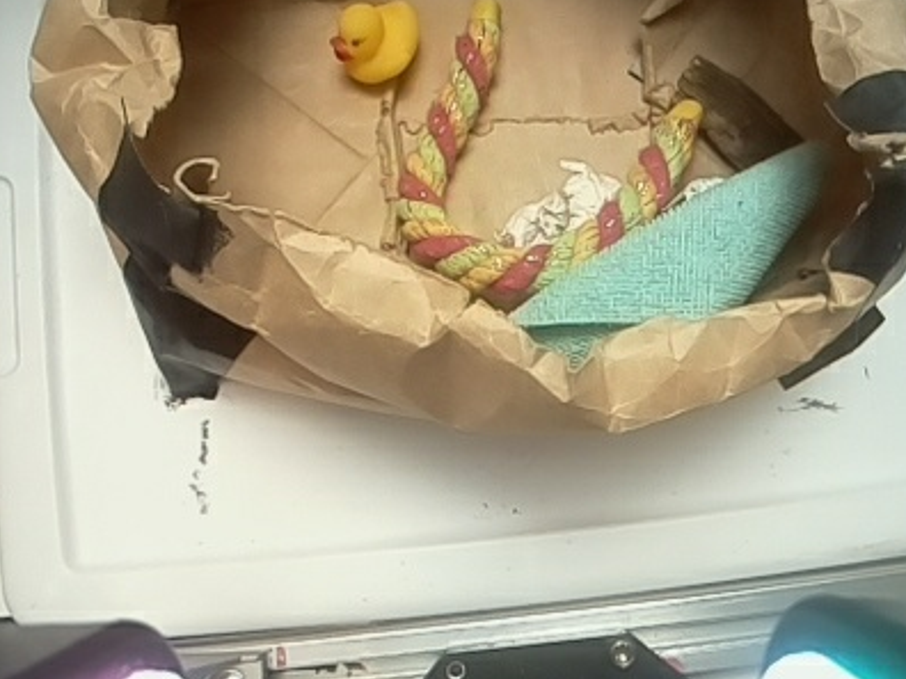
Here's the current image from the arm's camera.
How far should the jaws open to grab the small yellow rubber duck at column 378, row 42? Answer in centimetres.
3.5
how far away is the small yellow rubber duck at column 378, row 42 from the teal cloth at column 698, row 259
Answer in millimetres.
159
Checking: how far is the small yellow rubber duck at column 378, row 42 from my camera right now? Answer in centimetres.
30.5
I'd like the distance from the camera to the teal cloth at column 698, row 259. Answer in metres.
0.256
